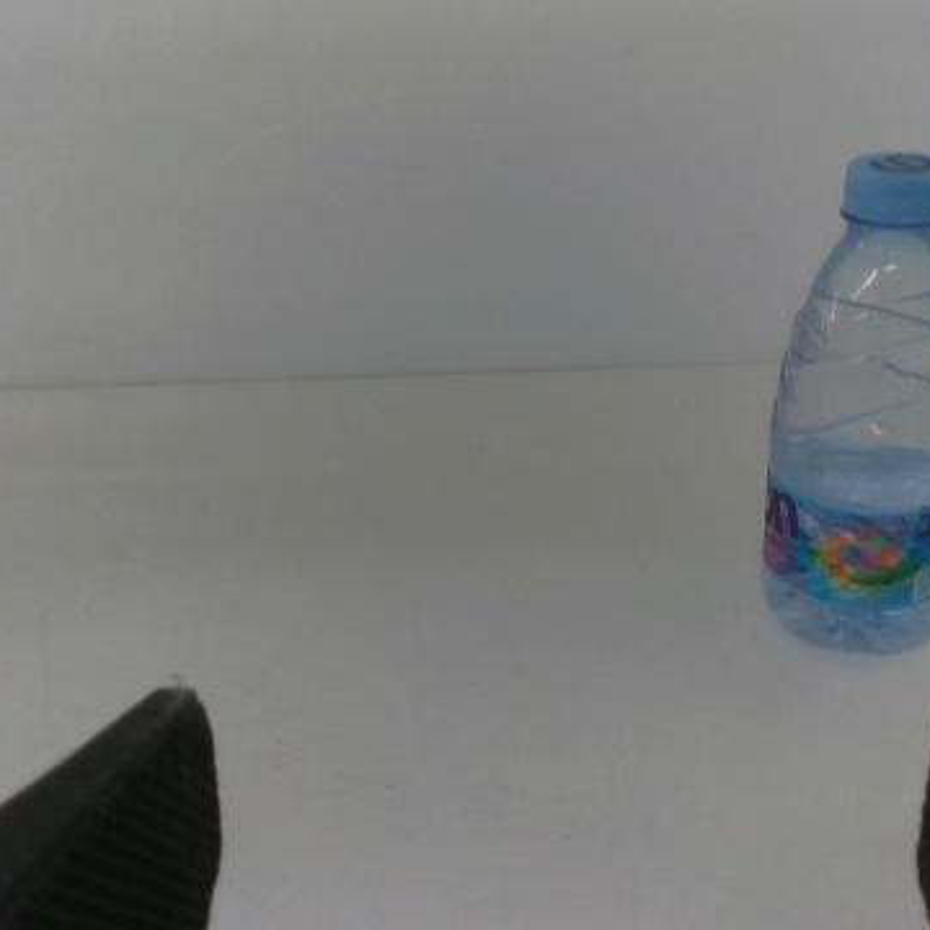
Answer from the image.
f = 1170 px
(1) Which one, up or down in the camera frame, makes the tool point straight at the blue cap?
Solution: Up.
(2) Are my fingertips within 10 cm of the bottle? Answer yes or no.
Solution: No.
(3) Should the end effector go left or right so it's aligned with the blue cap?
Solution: Right.
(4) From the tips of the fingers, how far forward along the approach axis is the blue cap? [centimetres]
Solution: 23.9 cm.
